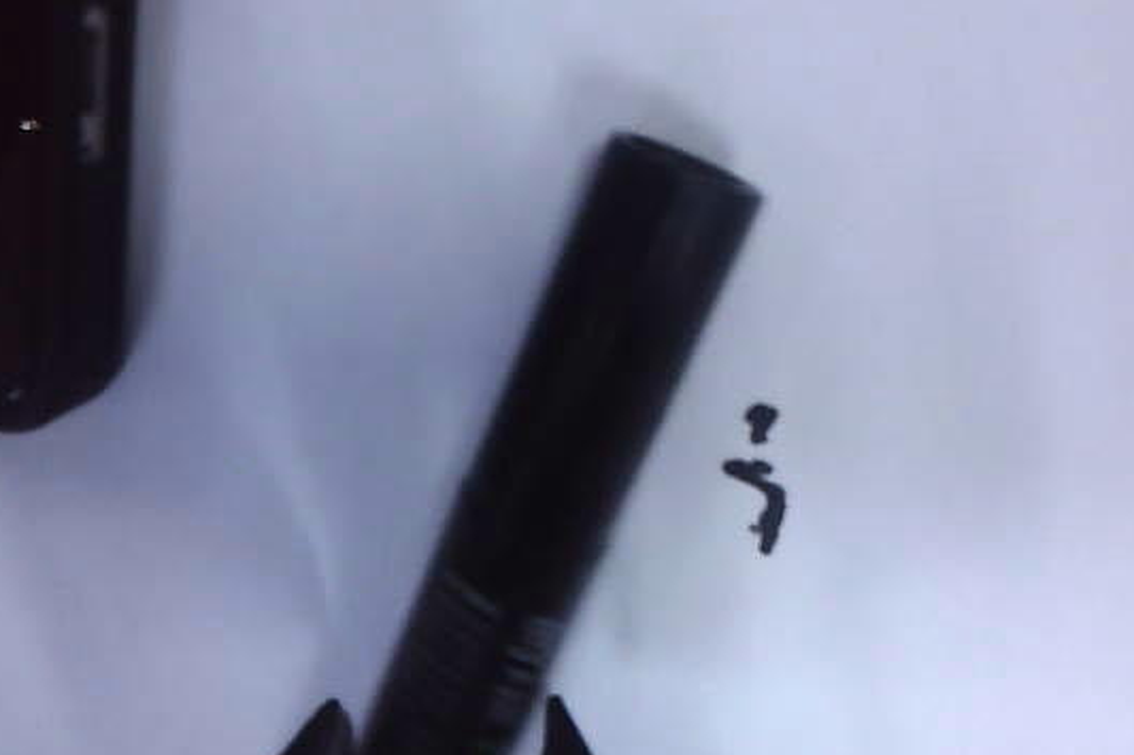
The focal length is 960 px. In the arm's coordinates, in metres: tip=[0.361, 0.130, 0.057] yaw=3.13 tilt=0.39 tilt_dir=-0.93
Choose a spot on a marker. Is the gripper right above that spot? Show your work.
Marker: pixel (564, 488)
Going straight down, the gripper lands at: (476, 669)
Offset right in the picture ≈ 0.009 m
Offset up in the picture ≈ 0.021 m
Picture right, in the arm's axes = (cos(yaw), sin(yaw)) = (cos(3.13), sin(3.13)) = (-1.000, 0.012)
Picture up, in the arm's axes = (-sin(yaw), cos(yaw)) = (-0.012, -1.000)
Move = offset right × picture right + offset up × picture up = 0.009 × (-1.000, 0.012) + 0.021 × (-0.012, -1.000) = (-0.009, -0.021) m
Target = tip + move = (0.361, 0.130) + (-0.009, -0.021) = (0.352, 0.109) m
Distance to move = √((-0.009)² + (-0.021)²) = 0.023 m
Lined up (within 0.02 m)? 0.023 ≥ 0.02, so no
